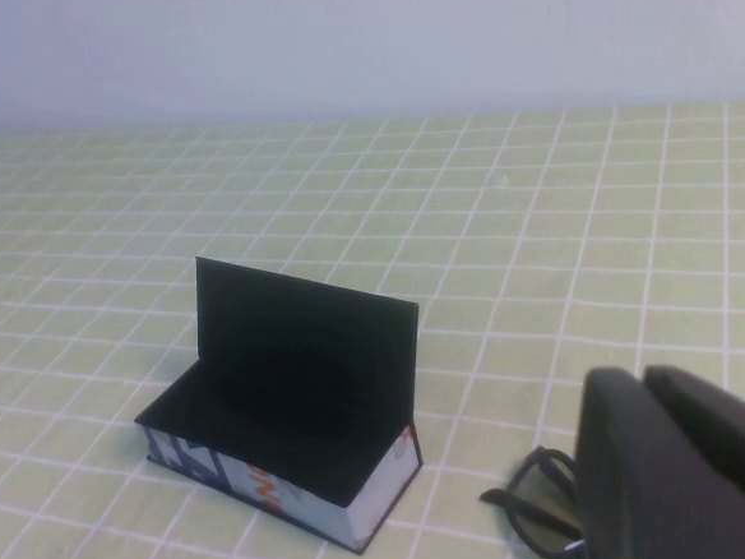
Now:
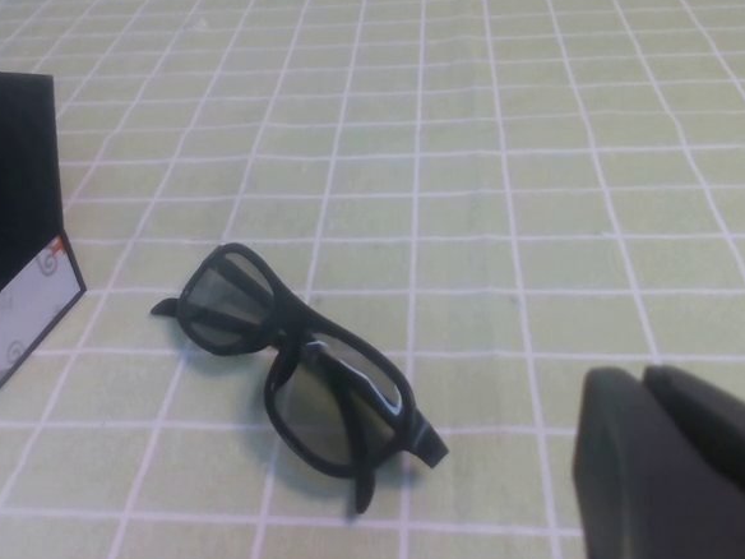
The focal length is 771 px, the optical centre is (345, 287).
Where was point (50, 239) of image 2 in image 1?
[403, 429]
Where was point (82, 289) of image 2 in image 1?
[420, 463]
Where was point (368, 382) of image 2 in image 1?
out of view
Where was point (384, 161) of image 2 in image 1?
[692, 354]
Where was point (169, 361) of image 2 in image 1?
[498, 551]
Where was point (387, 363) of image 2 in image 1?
out of view
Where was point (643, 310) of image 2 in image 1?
out of view
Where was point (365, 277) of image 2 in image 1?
hidden
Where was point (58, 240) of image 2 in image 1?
[408, 428]
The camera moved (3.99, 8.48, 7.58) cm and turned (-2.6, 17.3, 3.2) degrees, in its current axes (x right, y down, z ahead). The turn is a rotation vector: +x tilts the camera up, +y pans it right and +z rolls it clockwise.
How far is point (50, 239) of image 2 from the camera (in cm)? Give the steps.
Match in image 1: (403, 429)
Lens distortion: small
With the camera's turn undone = (403, 429) rotated by (2.6, -17.3, -3.2) degrees = (175, 399)
Shift in y = 399 - 239 = 160 px
Pixels from centre = 399 - 287 = 112 px
Depth = (focal length * move down - pixels from centre * move ahead) / shift = (771 * 8.48 - 112 * 7.58) / 160 = (6538.08 - 848.96) / 160 = 5689.12 / 160 = 35.6 cm
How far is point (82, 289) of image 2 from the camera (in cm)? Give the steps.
Match in image 1: (420, 463)
Lens distortion: small
With the camera's turn undone = (420, 463) rotated by (2.6, -17.3, -3.2) degrees = (194, 431)
Shift in y = 431 - 289 = 142 px
Pixels from centre = 431 - 287 = 144 px
Depth = (focal length * move down - pixels from centre * move ahead) / shift = (771 * 8.48 - 144 * 7.58) / 142 = (6538.08 - 1091.52) / 142 = 5446.56 / 142 = 38.4 cm
